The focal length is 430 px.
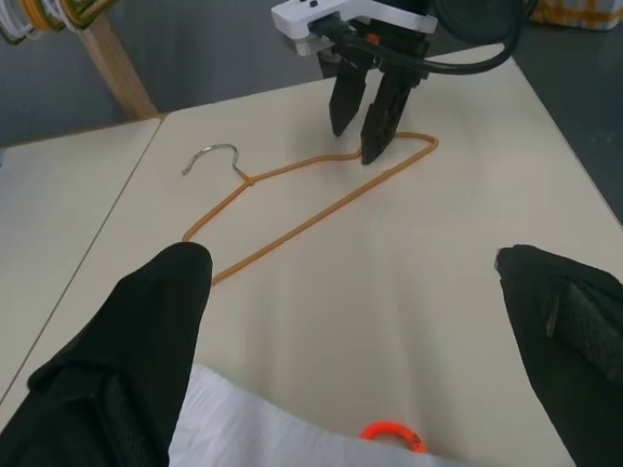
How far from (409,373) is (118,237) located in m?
0.272

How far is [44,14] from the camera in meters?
0.357

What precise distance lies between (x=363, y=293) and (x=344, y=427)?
0.080 m

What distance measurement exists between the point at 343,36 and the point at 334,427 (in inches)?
8.49

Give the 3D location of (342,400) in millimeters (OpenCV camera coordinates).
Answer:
(15, 83, 213)

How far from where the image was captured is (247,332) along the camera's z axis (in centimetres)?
25.9

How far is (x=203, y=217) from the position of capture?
0.351 m

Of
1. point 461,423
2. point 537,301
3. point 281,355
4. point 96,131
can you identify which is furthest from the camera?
point 96,131

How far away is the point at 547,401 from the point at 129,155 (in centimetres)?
47.7

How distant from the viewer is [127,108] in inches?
22.15

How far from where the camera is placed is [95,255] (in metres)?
0.358

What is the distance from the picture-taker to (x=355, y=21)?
27.5 centimetres

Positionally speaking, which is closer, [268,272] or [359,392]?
[359,392]

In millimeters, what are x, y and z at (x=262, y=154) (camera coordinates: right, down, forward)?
(-46, -74, 398)

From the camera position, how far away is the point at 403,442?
192 mm

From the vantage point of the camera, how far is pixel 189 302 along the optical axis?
0.289ft

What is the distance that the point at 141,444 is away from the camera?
0.066 metres

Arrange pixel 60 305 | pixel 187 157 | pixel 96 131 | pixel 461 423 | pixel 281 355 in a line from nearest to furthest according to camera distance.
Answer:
pixel 461 423
pixel 281 355
pixel 60 305
pixel 187 157
pixel 96 131

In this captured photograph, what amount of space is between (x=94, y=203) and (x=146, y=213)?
76 mm

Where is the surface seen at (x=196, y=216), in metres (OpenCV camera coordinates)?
(-0.096, -0.014, 0.358)

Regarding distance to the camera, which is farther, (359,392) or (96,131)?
(96,131)

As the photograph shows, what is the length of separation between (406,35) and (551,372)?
0.850ft
